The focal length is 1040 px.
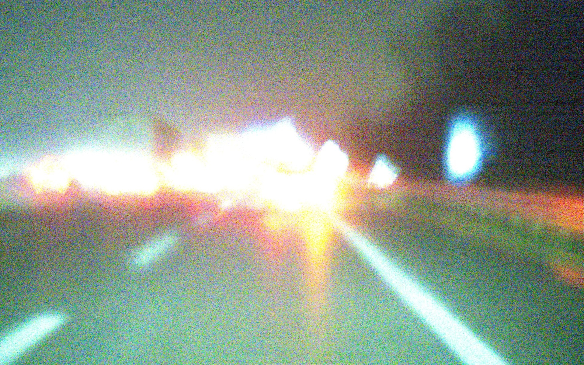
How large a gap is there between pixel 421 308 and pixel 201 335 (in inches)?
123

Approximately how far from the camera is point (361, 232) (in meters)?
23.8

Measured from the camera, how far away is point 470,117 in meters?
37.5

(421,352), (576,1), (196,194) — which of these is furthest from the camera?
(196,194)

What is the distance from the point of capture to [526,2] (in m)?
37.0

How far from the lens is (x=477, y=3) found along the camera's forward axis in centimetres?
3700

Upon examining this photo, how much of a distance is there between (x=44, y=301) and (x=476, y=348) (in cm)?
502

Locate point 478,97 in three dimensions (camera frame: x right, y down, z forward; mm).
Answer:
(6767, -2917, 37428)

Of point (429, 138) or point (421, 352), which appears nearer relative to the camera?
point (421, 352)

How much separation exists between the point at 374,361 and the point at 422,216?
1174 inches

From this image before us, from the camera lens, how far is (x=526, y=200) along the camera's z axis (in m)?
37.1

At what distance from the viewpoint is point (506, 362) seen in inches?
318

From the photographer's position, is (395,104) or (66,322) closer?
(66,322)

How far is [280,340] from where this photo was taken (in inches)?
362

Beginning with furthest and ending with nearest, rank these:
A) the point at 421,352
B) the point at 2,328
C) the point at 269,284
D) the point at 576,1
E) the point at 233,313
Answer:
the point at 576,1
the point at 269,284
the point at 233,313
the point at 2,328
the point at 421,352

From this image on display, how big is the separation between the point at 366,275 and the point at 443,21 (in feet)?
78.9

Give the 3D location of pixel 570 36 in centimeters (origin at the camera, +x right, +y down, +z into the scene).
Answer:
(983, -498, 3661)

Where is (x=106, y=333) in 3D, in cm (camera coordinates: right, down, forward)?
(-166, 139, 941)

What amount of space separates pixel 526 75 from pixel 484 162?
3.40 m

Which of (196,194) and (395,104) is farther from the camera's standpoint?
(196,194)

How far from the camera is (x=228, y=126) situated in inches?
3020

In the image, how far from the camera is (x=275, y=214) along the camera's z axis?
30408 mm

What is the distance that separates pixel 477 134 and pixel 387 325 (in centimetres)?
2812
